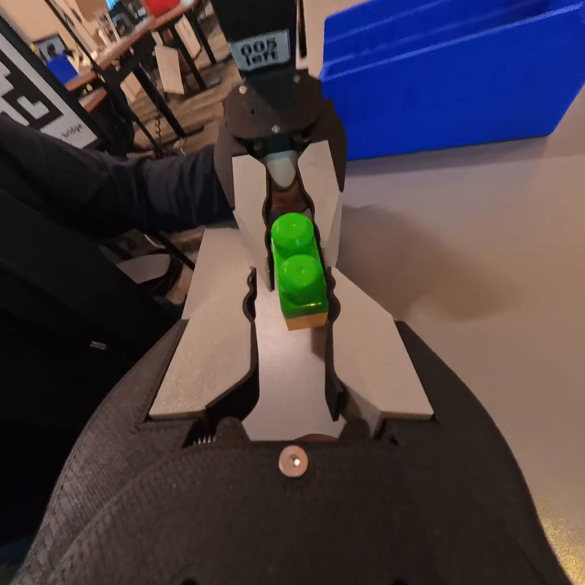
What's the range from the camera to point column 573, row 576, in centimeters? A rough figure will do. ~12 centimeters
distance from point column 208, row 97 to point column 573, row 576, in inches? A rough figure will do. ~168 inches
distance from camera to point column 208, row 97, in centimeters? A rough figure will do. ~320 centimeters
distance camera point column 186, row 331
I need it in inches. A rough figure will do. ~3 inches
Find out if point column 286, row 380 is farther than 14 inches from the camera no
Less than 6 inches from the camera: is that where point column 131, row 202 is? no
